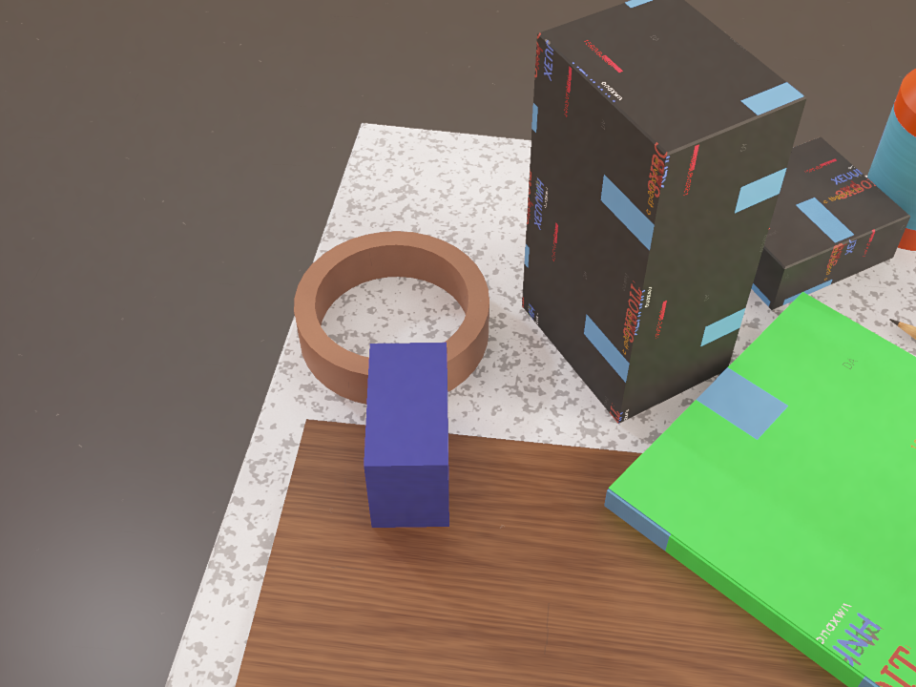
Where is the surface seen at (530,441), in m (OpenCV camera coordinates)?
(0.034, 0.046, 0.521)

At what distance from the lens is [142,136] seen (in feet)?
5.692

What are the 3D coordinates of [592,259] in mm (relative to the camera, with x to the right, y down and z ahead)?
(59, -37, 483)

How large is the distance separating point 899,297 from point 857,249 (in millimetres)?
36

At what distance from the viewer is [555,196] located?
49.0 centimetres

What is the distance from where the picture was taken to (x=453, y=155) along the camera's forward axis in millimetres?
652

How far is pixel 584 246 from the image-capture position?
0.484 metres

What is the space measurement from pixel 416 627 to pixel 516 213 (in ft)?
0.837

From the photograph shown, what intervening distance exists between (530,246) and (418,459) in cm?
13.5

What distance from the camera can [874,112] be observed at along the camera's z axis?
5.784 ft

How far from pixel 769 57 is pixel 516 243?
141.0 cm

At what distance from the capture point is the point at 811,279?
56.8 centimetres

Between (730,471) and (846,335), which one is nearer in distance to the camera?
(730,471)

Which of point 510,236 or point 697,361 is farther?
point 510,236

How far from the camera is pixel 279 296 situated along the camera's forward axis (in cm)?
151.6

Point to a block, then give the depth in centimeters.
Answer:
(407, 435), 46.1 centimeters

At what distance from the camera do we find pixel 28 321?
149.0 centimetres

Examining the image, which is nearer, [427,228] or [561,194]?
[561,194]

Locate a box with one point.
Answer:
(824, 226)
